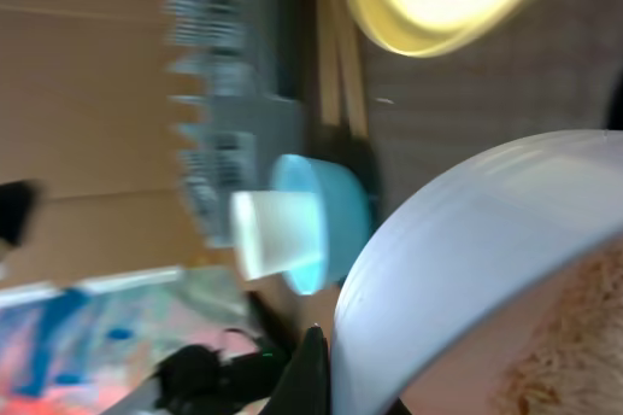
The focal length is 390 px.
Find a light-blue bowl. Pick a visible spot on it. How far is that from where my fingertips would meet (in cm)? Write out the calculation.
Where the fingertips would meet: pixel (325, 359), depth: about 9.5 cm
Light-blue bowl: pixel (301, 174), depth: about 32.5 cm
Ahead = object depth - fingertip depth = 32.5 - 9.5 = 23.0 cm
Right of the fingertips: about -2.0 cm
Down from the fingertips: about -6.9 cm
Straight-line distance = sqrt(ahead^2 + right^2 + down^2) = sqrt(23.0^2 + (-2.0)^2 + (-6.9)^2) = 24.1 cm
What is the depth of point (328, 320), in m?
0.412
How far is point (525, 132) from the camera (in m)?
0.175
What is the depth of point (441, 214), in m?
0.075
